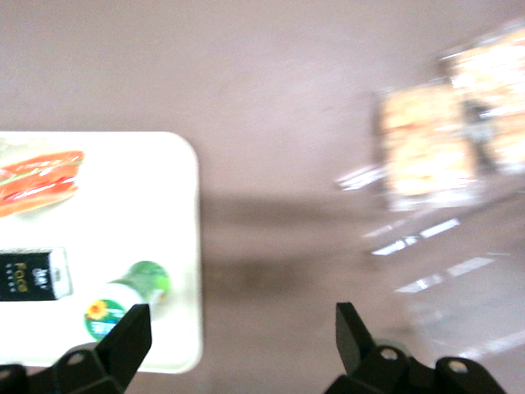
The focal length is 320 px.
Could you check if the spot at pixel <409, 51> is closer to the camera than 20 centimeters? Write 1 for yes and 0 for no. 0
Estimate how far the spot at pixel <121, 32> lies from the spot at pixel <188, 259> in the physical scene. 24.4 centimeters
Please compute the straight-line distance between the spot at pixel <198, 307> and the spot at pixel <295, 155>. 19.8 centimeters
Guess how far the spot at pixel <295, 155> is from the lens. 32.3 centimeters
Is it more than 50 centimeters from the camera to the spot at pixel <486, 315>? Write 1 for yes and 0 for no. 0
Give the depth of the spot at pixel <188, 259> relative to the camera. 34.4 centimeters
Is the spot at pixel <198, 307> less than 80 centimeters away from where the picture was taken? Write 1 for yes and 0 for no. 1
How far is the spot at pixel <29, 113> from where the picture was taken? 33.8 centimeters
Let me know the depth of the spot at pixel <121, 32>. 31.9 centimeters
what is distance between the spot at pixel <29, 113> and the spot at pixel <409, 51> 39.8 centimeters
